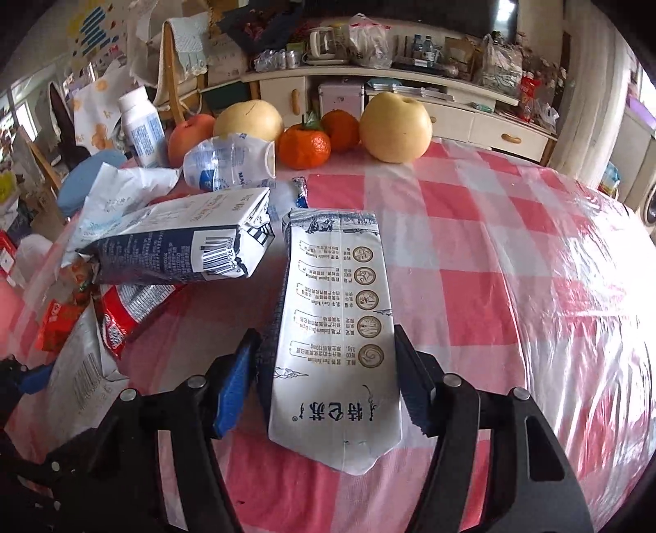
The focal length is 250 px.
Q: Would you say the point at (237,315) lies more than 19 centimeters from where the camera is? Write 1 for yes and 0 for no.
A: 0
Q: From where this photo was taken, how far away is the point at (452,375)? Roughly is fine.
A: ~7 centimeters
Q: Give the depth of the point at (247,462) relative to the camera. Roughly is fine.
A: ~9 centimeters
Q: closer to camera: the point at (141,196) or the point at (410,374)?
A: the point at (410,374)
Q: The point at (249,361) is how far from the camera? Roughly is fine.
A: ~10 centimeters
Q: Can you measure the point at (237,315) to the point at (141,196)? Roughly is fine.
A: ~12 centimeters
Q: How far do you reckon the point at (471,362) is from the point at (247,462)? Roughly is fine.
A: ~13 centimeters
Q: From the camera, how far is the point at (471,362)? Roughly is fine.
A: ~12 centimeters
